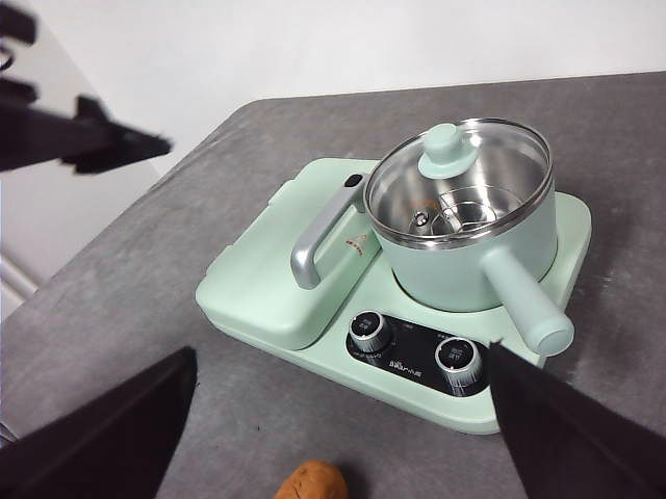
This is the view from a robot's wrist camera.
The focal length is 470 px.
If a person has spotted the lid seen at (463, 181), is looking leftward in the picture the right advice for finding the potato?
yes
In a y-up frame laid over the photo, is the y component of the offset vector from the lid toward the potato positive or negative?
negative
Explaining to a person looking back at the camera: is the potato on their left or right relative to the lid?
right
